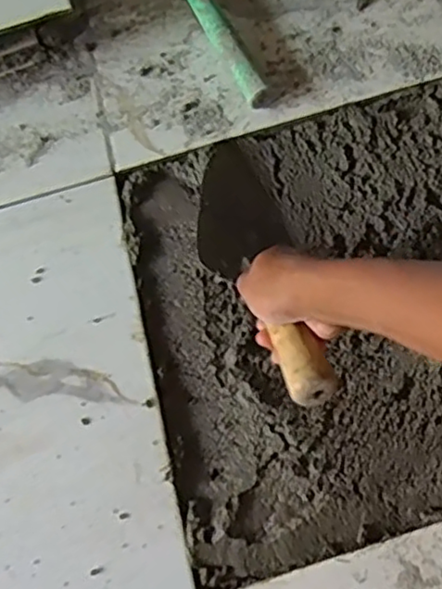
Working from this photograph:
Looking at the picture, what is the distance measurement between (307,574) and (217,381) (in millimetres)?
174

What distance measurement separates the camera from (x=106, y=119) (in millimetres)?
693

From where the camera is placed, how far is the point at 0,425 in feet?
2.01

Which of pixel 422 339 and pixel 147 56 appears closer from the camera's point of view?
pixel 422 339

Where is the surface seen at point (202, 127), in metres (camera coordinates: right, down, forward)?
(-0.018, -0.181, 0.666)

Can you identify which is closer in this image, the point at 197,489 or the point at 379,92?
the point at 197,489

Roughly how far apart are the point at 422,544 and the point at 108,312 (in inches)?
13.39

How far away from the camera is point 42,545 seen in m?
0.58

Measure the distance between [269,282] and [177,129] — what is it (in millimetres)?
284

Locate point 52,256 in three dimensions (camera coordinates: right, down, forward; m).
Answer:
(-0.163, -0.042, 0.655)

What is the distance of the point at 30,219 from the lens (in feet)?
2.21

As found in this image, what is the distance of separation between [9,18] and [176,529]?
51.6 cm

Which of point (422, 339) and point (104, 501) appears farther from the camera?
point (104, 501)

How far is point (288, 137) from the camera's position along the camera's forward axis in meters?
0.66

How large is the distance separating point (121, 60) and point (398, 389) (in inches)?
18.45

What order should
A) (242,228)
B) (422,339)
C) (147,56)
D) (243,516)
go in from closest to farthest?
(422,339), (243,516), (242,228), (147,56)

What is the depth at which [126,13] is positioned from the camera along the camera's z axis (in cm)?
73.5

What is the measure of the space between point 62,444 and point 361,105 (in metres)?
0.44

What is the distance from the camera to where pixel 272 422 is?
1.872 feet

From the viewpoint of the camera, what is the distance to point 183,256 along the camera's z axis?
0.64m

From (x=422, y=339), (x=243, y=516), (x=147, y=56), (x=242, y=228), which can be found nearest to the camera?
(x=422, y=339)

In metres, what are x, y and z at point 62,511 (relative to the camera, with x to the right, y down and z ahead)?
(-0.128, 0.177, 0.582)

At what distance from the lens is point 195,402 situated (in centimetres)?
59.8
